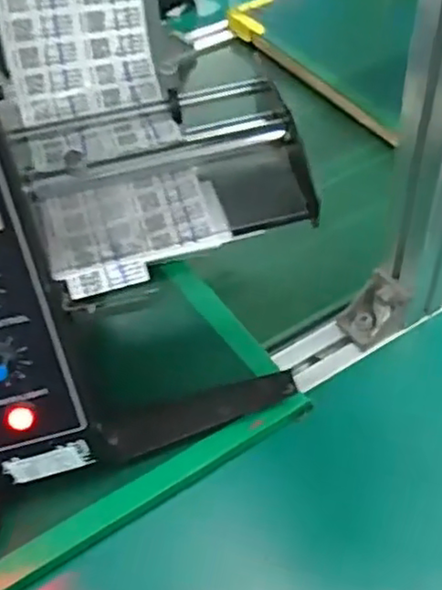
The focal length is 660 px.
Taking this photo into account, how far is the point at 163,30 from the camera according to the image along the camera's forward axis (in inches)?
30.29

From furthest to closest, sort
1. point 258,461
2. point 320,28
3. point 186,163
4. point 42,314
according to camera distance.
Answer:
point 320,28 > point 258,461 > point 186,163 > point 42,314

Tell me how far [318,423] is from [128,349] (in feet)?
0.486

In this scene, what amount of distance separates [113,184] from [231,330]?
0.162 m

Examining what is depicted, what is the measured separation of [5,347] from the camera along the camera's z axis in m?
0.349

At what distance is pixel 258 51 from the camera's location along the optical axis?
2.634ft

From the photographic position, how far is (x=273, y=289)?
1.906 ft

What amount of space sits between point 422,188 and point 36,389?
26.0 centimetres

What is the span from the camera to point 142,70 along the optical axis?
0.417m

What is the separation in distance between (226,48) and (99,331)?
483 millimetres

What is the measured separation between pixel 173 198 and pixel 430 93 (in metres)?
0.154

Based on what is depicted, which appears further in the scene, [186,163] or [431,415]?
[431,415]

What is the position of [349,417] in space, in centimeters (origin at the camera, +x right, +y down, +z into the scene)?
(9.2, 8.9, 45.9)

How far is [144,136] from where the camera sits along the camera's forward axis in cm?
38.7

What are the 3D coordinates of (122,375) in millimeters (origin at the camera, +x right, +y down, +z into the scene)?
(-72, 61, 488)

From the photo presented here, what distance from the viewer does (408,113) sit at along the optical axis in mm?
390

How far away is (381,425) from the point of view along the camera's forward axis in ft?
1.498

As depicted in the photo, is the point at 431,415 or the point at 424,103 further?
the point at 431,415

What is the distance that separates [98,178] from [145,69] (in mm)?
86

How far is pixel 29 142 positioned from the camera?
39.3cm

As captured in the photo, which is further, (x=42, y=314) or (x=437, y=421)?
(x=437, y=421)

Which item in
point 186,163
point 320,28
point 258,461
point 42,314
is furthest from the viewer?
point 320,28

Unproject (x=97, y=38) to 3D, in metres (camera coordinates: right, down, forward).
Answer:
(-0.070, -0.145, 0.403)
